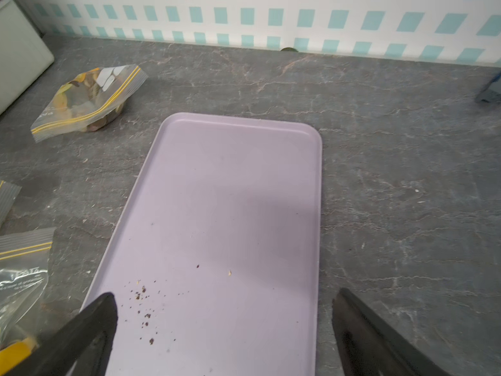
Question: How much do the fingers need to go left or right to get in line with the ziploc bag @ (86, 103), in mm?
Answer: 223mm to the left

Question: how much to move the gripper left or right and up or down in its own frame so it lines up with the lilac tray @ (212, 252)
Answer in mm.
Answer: 14mm to the left; 113mm down

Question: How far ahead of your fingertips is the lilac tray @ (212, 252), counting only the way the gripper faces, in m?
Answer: roughly 0.157m

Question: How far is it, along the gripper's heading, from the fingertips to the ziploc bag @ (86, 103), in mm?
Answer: roughly 306mm

